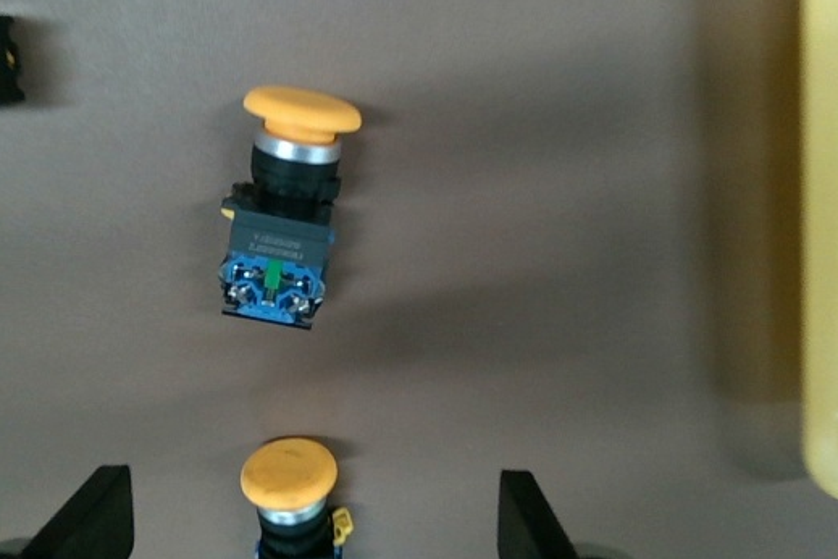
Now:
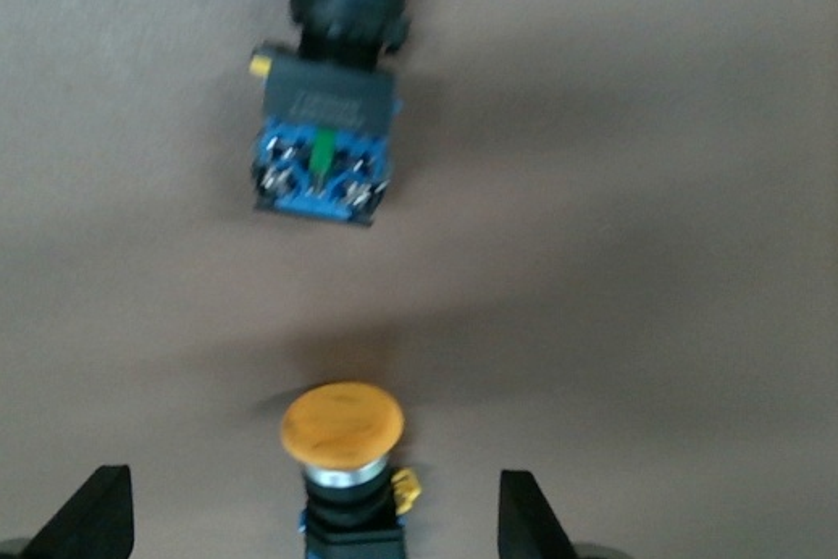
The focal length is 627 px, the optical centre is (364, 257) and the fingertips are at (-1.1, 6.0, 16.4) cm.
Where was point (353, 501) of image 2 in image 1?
[297, 535]
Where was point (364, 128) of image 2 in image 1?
[303, 261]
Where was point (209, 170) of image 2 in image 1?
[189, 273]
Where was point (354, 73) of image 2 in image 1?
[297, 222]
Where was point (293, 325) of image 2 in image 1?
[251, 394]
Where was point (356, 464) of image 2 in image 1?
[299, 506]
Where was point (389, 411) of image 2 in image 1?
[327, 462]
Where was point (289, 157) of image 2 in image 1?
[248, 277]
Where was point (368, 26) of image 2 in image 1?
[308, 188]
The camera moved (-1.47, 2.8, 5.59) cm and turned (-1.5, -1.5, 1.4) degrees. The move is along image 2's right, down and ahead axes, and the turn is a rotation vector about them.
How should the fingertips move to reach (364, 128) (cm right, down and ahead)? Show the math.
Same point in image 1: (303, 261)
Lens distortion: small
Without the rotation = (303, 261) rotated by (1.5, 1.5, -1.4) degrees = (319, 246)
Parallax in y = 246 − 128 = 118 px
Pixels from centre = 246 − 257 = -11 px
Depth = (focal length × move down − pixels from centre × move ahead) / parallax = (627 × 2.8 − (-11) × 5.59) / 118 = (1755.6 − (-61.49)) / 118 = 1817.09 / 118 = 15.4 cm
Right of the camera = (x − centre x) × depth / focal length = (364 − 364) × 15.4 / 627 = 0.0 cm
Down from the camera = (y − centre y) × depth / focal length = (128 − 257) × 15.4 / 627 = -3.2 cm
From the fingertips = (right, down, depth) − fingertips = (0.0, -3.2, 15.4) − (-1.1, 6.0, 16.4) = (1.1, -9.2, -1.0) cm
Would closing now pinch that exact spot? no
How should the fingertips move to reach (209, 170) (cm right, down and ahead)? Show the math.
Same point in image 1: (189, 273)
Lens distortion: small
Without the rotation = (189, 273) rotated by (1.5, 1.5, -1.4) degrees = (207, 261)
Parallax in y = 261 − 170 = 91 px
Pixels from centre = 261 − 257 = 4 px
Depth = (focal length × move down − pixels from centre × move ahead) / parallax = (627 × 2.8 − 4 × 5.59) / 91 = (1755.6 − 22.36) / 91 = 1733.24 / 91 = 19.0 cm
Right of the camera = (x − centre x) × depth / focal length = (209 − 364) × 19.0 / 627 = -4.7 cm
Down from the camera = (y − centre y) × depth / focal length = (170 − 257) × 19.0 / 627 = -2.6 cm
From the fingertips = (right, down, depth) − fingertips = (-4.7, -2.6, 19.0) − (-1.1, 6.0, 16.4) = (-3.6, -8.6, 2.6) cm
Would closing now pinch that exact spot? no
